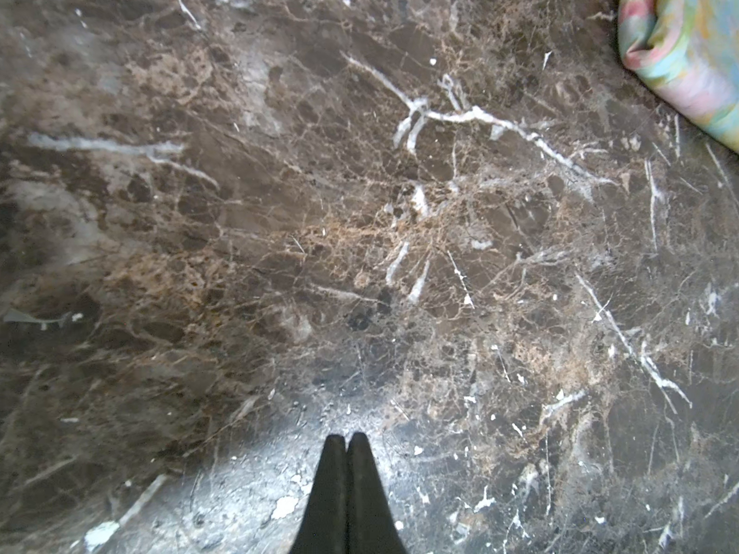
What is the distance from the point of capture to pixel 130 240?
10.8 cm

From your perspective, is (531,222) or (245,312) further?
(531,222)

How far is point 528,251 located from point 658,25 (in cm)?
19.8

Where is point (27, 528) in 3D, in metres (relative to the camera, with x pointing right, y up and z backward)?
(-0.110, -0.076, -0.090)

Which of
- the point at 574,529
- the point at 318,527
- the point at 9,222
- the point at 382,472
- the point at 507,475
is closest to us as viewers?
the point at 318,527

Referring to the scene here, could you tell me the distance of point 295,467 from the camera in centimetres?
13.0

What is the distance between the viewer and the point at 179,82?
0.389 feet

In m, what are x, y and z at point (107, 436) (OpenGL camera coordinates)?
(-0.092, -0.053, -0.101)

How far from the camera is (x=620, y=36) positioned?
26.3 cm

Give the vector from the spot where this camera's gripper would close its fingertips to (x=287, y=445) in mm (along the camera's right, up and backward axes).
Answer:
(-27, -17, -34)

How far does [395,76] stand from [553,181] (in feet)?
0.420

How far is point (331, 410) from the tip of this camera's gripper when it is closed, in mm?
46

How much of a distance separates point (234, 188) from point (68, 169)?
5.5 centimetres

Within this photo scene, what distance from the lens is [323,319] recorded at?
0.459 ft

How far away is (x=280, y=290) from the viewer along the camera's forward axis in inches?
5.20

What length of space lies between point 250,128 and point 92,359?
10.3 centimetres

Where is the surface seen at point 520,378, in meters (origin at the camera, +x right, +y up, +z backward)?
(0.089, -0.057, -0.194)

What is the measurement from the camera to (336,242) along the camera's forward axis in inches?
5.72

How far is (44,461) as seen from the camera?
93mm

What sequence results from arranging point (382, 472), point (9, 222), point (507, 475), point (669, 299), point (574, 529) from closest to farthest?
point (9, 222), point (382, 472), point (507, 475), point (574, 529), point (669, 299)

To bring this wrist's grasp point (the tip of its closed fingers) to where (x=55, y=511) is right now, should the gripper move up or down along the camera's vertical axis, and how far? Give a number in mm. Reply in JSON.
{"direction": "down", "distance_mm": 22}

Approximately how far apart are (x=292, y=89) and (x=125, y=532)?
17.6 cm

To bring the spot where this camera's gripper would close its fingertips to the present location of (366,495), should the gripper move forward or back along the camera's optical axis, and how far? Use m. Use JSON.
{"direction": "back", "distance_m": 0.025}

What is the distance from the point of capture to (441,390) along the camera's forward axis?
167 millimetres

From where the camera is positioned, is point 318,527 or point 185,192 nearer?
point 318,527

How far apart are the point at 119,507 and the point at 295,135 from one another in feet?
0.496

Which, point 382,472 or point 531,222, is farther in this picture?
point 531,222
